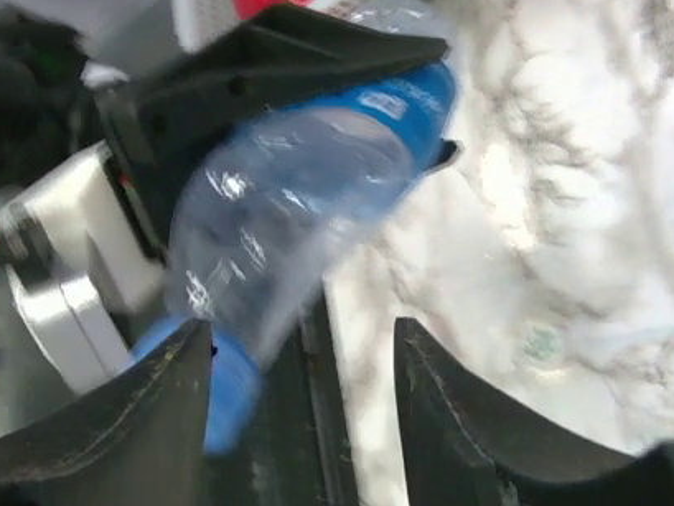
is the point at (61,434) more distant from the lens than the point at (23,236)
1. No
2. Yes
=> 1
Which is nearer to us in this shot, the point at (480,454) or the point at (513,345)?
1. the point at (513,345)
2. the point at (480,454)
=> 2
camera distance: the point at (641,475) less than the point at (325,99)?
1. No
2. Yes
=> 2
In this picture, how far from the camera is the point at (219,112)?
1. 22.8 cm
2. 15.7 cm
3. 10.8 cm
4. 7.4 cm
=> 1
